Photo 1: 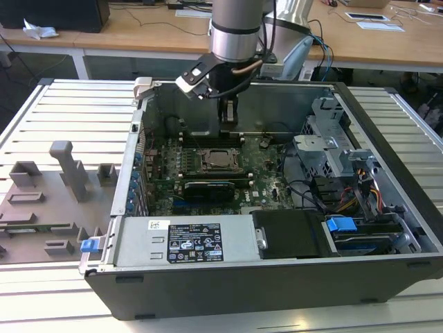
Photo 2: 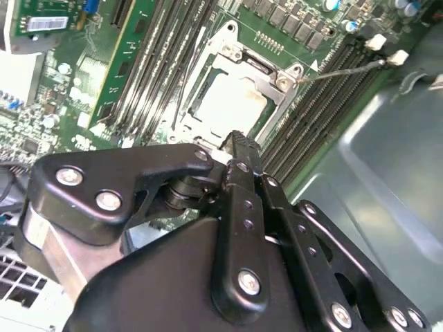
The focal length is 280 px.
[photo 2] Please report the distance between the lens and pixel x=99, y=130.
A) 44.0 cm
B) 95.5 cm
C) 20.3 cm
C
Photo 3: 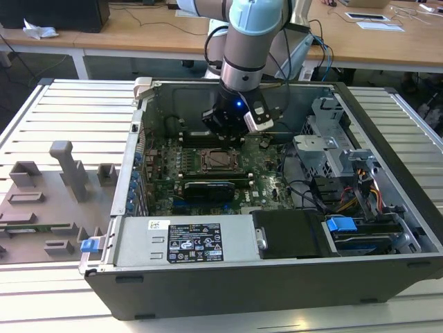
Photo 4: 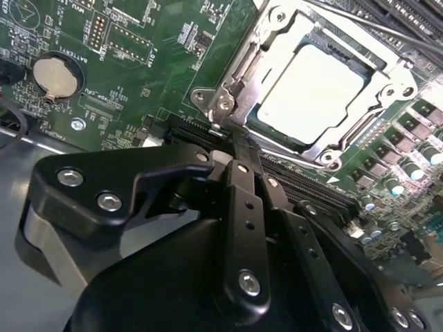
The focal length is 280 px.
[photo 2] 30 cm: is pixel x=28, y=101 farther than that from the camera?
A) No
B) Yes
A
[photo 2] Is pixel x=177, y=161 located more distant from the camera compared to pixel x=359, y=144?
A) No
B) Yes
A
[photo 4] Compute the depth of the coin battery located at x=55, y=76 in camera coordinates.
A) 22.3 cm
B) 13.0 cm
B
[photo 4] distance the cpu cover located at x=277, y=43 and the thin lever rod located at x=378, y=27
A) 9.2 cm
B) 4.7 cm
B
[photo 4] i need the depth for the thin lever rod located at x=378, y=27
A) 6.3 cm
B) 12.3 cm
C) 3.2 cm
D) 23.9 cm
B
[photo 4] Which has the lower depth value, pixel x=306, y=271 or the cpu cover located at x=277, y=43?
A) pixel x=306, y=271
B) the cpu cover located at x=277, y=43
A
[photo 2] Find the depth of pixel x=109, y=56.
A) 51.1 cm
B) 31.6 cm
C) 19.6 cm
C
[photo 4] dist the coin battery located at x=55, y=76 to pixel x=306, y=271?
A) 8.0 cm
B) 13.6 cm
B
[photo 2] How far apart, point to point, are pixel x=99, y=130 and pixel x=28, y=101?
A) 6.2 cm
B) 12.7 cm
A
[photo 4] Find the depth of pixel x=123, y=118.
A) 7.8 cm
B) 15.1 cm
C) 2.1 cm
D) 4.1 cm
B
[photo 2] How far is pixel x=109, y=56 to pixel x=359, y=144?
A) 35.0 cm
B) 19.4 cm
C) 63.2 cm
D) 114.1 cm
B
